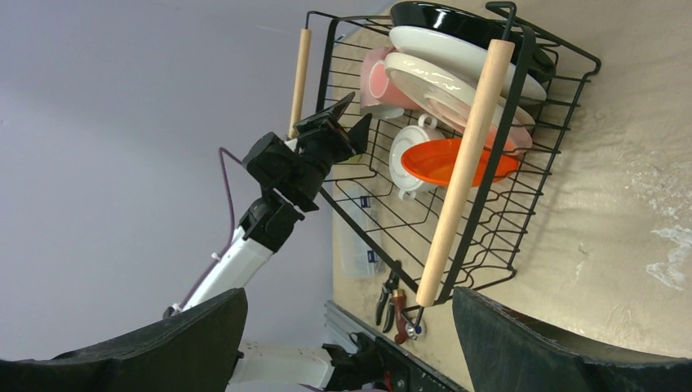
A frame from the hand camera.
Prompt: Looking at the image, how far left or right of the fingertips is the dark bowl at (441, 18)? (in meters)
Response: 0.09 meters right

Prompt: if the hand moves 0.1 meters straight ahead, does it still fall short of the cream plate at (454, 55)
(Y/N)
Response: Y

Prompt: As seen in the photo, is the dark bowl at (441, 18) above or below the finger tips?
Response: above

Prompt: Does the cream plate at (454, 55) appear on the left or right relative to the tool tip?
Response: right

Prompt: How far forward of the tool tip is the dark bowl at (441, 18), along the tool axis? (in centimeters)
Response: 29 centimeters

